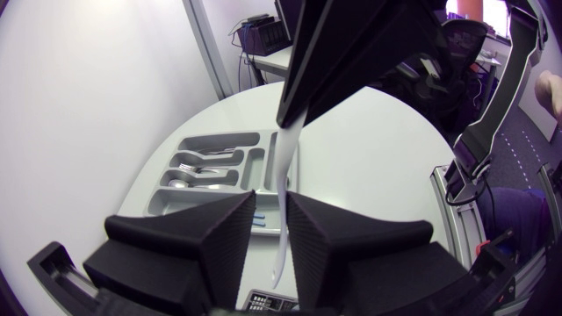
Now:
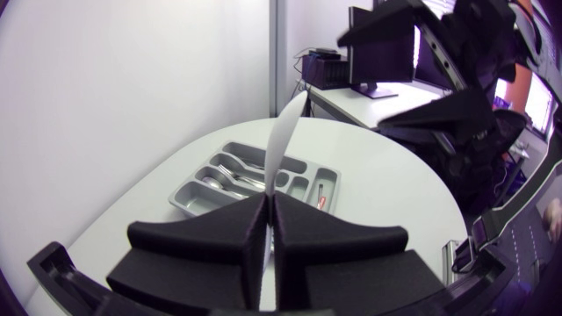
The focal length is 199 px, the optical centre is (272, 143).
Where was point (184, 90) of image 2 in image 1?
[129, 107]
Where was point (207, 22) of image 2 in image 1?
[129, 35]
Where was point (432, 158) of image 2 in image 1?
[397, 88]
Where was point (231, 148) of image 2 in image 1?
[187, 145]
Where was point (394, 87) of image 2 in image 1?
hidden
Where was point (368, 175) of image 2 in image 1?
[327, 124]
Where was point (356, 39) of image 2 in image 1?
moved
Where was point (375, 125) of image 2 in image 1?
hidden
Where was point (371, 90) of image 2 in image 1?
hidden
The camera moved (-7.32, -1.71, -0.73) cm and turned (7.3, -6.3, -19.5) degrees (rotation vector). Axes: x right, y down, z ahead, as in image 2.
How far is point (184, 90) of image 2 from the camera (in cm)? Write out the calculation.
Same point in image 1: (129, 107)
Lens distortion: too large to triangulate
Estimated depth ≈ 66.0 cm
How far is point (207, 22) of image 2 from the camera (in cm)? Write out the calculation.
Same point in image 1: (129, 35)
Lens distortion: too large to triangulate
Estimated depth ≈ 64.7 cm
